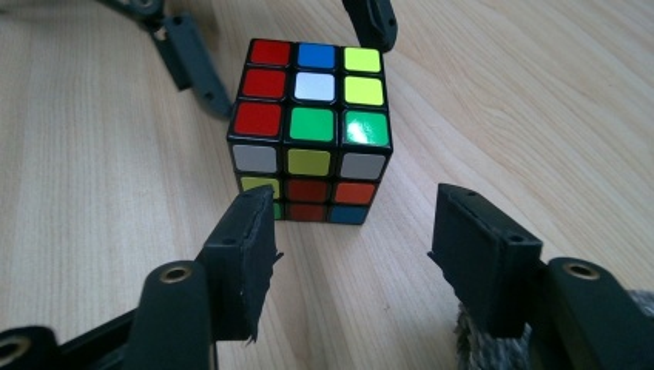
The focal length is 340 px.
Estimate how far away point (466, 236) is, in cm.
8.0
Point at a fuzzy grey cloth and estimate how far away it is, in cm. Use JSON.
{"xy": [486, 353], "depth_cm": 10.1}
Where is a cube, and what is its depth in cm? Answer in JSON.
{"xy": [309, 137], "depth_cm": 9.7}
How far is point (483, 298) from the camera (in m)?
0.074
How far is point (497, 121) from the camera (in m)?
0.206
